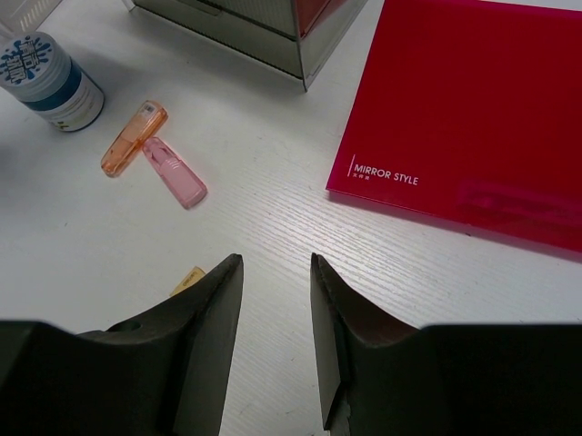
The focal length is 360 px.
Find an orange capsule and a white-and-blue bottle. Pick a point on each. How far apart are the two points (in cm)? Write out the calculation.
Orange capsule: at (133, 136), depth ≈ 34.7 cm
White-and-blue bottle: at (50, 82), depth ≈ 31.7 cm
Difference in the image plane ≈ 7.5 cm
Depth difference = 34.7 - 31.7 = 3.0 cm
Total distance = √(difference in the image plane² + depth difference²) = √(7.5² + 3.0²) = 8.1 cm
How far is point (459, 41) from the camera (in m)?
0.337
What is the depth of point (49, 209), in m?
0.346
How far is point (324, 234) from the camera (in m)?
0.301
